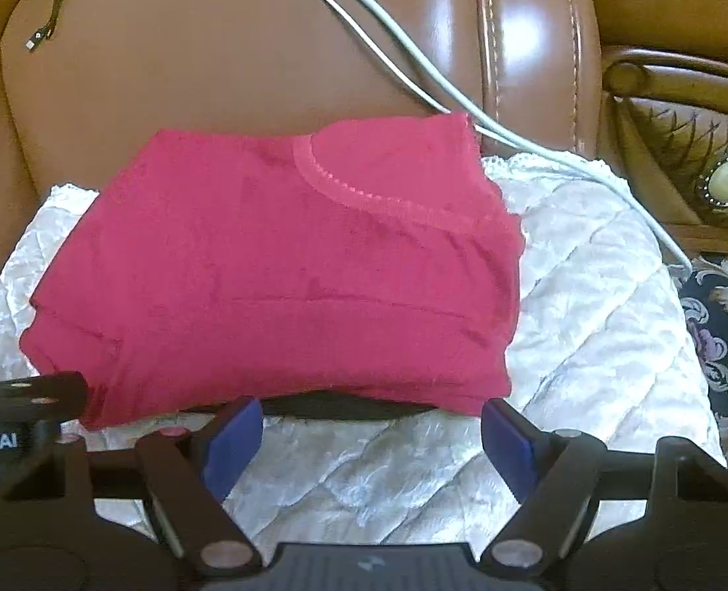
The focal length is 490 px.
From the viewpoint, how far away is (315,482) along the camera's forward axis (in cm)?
22.4

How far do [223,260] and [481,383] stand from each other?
5.29 inches

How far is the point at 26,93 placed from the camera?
15.51 inches

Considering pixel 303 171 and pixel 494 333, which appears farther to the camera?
pixel 303 171

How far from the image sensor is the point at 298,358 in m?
0.206

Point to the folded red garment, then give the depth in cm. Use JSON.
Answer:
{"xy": [276, 267], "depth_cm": 22.8}

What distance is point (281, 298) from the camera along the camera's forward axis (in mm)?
218

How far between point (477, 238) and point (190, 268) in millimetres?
139

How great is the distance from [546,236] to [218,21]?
315mm

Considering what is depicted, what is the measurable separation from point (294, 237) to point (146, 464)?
0.546 feet

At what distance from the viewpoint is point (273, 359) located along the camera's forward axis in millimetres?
208

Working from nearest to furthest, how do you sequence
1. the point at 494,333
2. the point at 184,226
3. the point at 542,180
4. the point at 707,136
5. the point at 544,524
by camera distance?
the point at 544,524
the point at 494,333
the point at 184,226
the point at 542,180
the point at 707,136

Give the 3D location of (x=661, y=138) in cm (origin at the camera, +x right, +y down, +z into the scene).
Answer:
(37.5, -20.6, 52.1)

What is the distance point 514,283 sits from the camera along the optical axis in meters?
0.212

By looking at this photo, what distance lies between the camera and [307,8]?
345 millimetres

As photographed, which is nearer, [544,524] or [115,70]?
[544,524]

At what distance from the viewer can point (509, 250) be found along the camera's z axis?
0.717 feet

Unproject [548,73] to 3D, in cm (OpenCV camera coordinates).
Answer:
(13.8, -17.0, 32.7)
